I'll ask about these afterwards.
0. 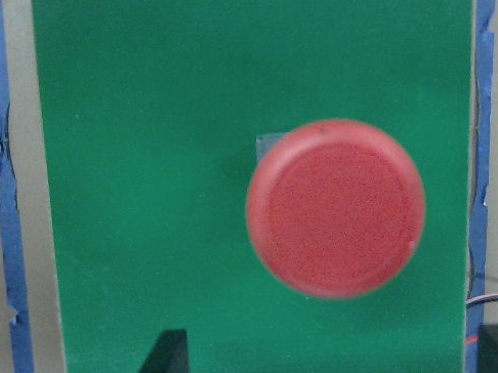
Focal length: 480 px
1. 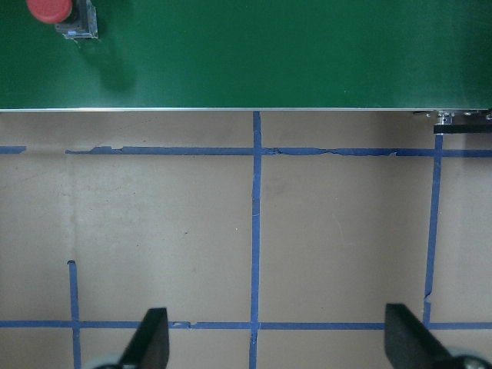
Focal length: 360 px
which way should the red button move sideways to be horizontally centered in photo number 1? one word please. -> right
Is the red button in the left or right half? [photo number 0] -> right
